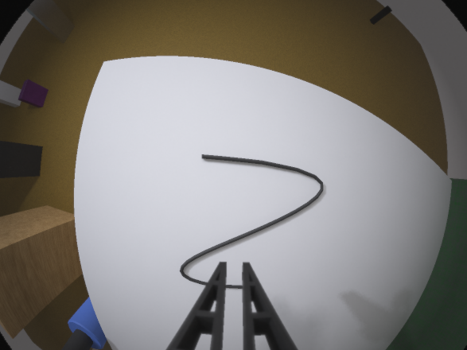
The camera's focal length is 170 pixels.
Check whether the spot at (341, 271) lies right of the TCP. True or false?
True.

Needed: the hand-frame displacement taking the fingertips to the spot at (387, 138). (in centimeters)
27.9cm right, then 8.8cm up, then 17.1cm forward.

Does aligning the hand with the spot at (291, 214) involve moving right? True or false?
True.

